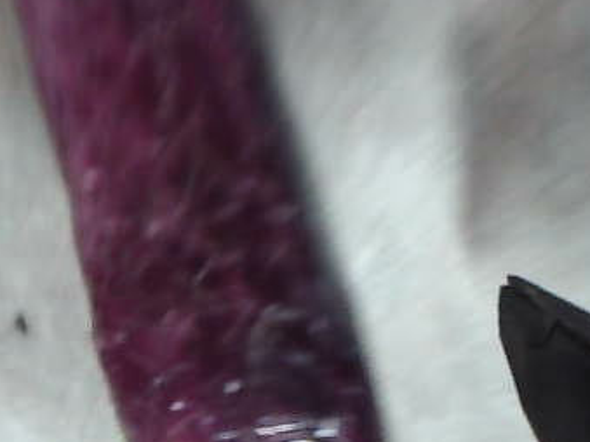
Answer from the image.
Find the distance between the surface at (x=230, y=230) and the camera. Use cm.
10.4 cm
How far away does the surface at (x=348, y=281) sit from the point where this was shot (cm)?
14.4 cm
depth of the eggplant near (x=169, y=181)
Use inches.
4.0 in
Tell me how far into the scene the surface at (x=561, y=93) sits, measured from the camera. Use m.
0.140 m
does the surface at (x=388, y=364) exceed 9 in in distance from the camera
no
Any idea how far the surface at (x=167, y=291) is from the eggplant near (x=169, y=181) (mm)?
15 mm
